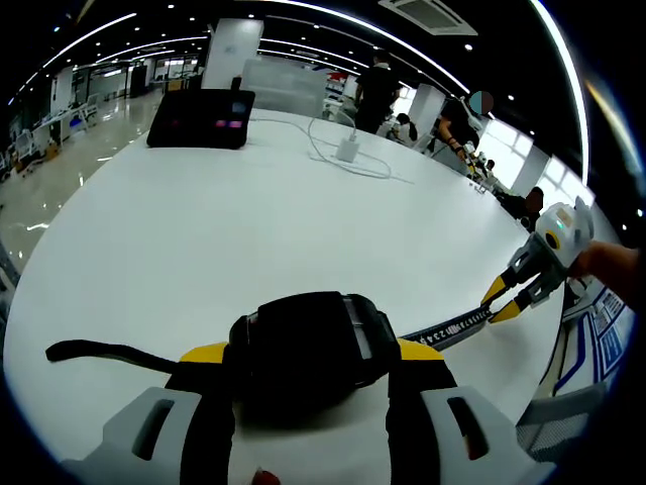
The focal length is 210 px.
the spot at pixel x=149, y=308 depth estimate ... 0.128 m
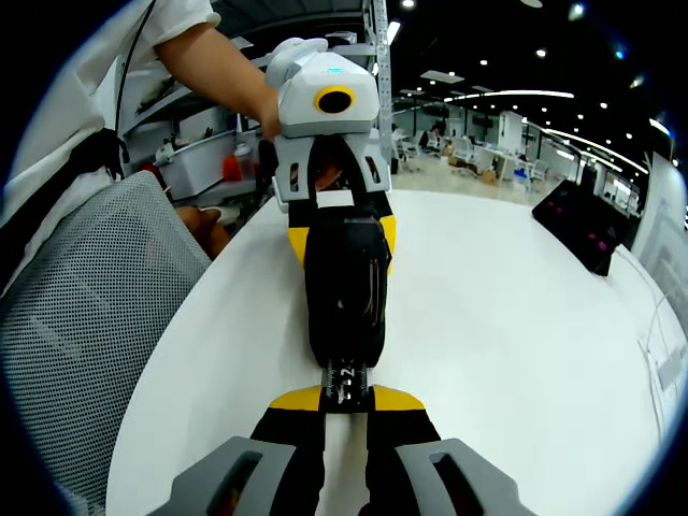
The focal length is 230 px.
the spot at pixel x=442, y=243 depth estimate ... 0.275 m
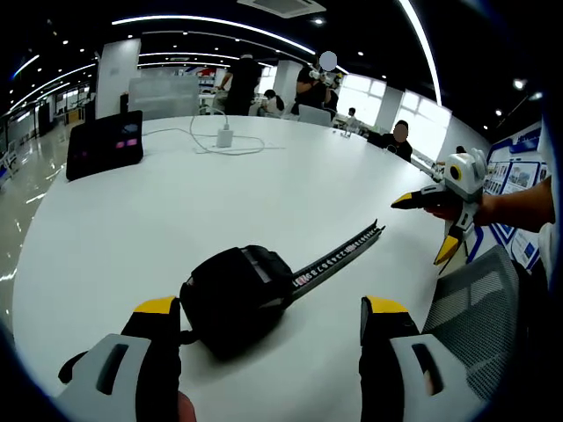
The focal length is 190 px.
the spot at pixel x=212, y=126 depth estimate ... 0.703 m
